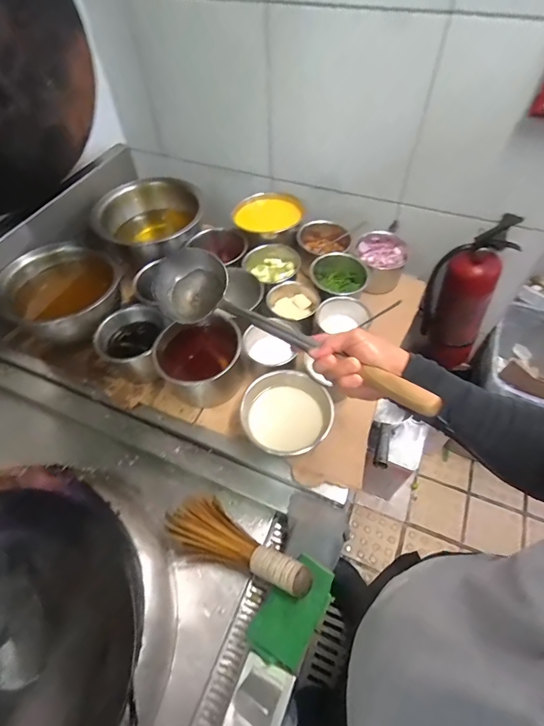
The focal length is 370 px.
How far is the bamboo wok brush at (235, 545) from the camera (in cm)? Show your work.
Edge pixels: (178, 507), (300, 598)
Actual span across the line of sight ≈ 27.2 cm
Apparent span = √((300 − 178)² + (598 − 507)²) = 152 px
Distance = focal length × actual span / apparent span = 370 × 27.2 / 152 = 66.2 cm
